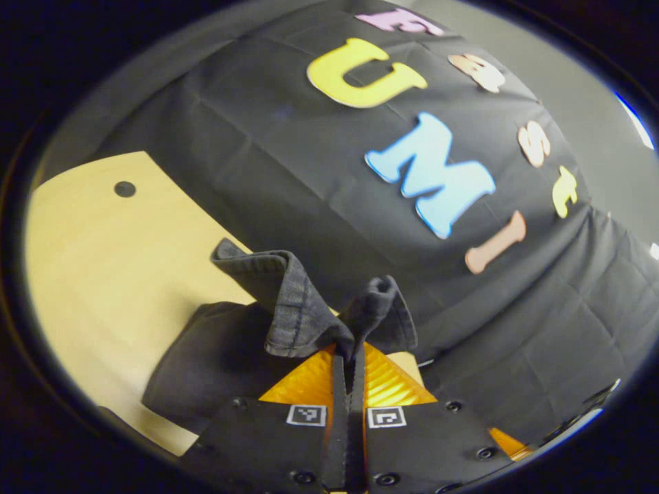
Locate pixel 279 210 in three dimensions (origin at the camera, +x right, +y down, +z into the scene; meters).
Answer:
(-0.172, -0.140, 0.720)

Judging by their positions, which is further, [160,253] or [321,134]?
[321,134]

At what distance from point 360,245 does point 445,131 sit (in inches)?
21.93

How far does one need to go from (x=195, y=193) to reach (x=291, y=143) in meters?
0.42

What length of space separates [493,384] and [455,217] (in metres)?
0.78

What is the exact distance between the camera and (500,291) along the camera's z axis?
0.77 metres

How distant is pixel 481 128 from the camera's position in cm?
54.6

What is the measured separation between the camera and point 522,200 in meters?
0.62

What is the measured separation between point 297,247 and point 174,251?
430 mm

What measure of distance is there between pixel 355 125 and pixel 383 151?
0.444 feet

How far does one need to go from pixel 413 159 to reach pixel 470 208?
29.0cm

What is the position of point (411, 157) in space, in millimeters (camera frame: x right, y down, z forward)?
(261, -334, 626)

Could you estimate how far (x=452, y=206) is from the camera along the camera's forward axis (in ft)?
2.19

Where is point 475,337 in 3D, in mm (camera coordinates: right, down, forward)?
(661, 481, 767)

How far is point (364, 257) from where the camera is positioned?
0.76m

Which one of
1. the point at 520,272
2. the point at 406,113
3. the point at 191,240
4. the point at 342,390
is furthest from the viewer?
the point at 520,272

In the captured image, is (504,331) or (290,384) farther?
(504,331)

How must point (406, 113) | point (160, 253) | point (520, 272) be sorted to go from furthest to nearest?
point (520, 272)
point (406, 113)
point (160, 253)

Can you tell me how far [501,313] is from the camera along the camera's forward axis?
0.75 metres

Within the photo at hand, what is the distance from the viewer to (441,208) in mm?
673

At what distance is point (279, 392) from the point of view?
0.07 meters

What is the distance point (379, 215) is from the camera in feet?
2.31

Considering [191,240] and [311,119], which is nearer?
[191,240]
